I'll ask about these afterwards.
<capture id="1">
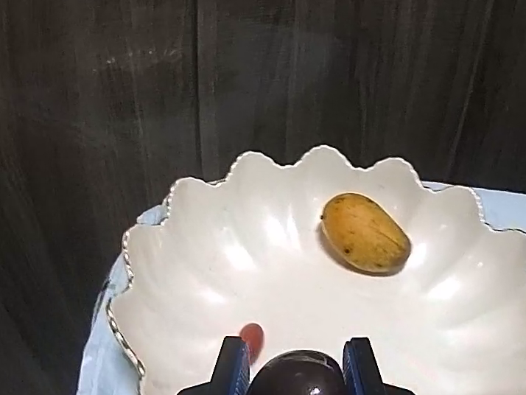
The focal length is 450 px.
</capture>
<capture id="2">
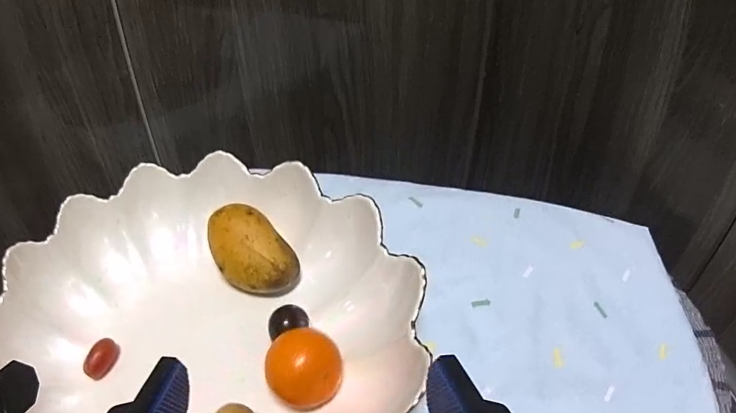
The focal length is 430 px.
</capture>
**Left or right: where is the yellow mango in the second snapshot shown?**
left

